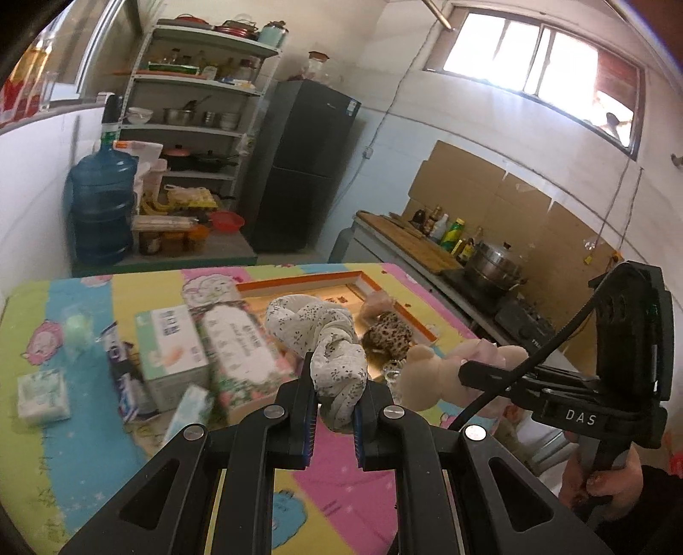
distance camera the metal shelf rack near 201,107 The range from the camera to the metal shelf rack near 201,107 is 149.4cm.
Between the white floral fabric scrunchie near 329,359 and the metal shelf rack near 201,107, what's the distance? Measured in 3D, the distance from the white floral fabric scrunchie near 329,359 to the metal shelf rack near 201,107 is 229.7cm.
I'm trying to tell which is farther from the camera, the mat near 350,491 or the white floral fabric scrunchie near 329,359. Measured from the camera, the farther of the mat near 350,491 and the white floral fabric scrunchie near 329,359 is the mat.
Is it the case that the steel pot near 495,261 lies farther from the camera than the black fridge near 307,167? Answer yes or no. No
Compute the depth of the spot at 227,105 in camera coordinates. The spot at 227,105 lies at roughly 162.1cm from the camera.
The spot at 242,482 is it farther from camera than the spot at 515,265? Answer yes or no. No
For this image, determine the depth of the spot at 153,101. In camera coordinates, the spot at 153,101 has a depth of 120.6cm.
